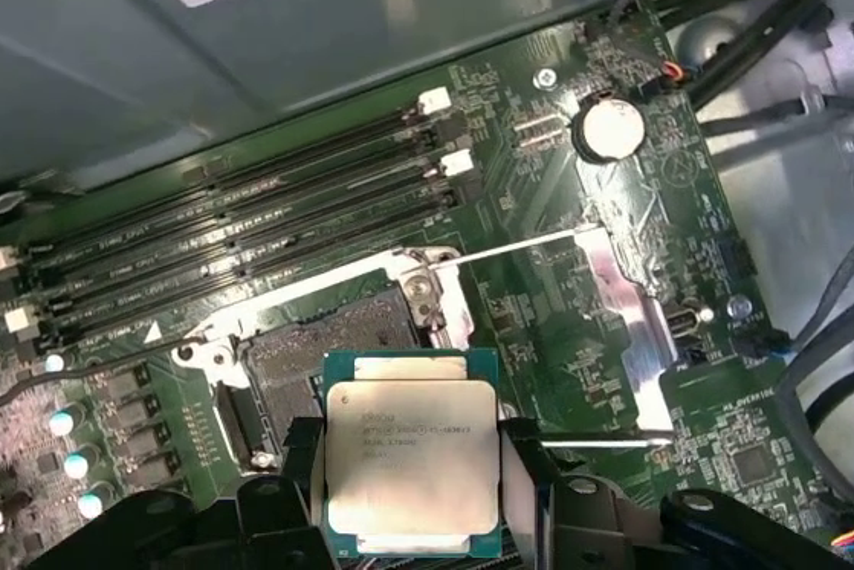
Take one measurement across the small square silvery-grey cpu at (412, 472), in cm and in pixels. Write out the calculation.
Actual span ≈ 3.8 cm
Edges: (412, 381), (412, 535)
Span in the image = 535 - 381 = 154 px
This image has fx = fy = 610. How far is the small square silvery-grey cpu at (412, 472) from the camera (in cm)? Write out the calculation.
Depth = focal length * actual span / span in the image = 610 * 3.8 / 154 = 15.1 cm
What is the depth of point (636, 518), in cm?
10.8
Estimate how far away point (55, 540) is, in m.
0.205
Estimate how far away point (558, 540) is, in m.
0.093
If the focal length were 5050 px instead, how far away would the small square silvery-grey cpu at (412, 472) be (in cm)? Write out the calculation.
Depth = focal length * actual span / span in the image = 5050 * 3.8 / 154 = 124.6 cm
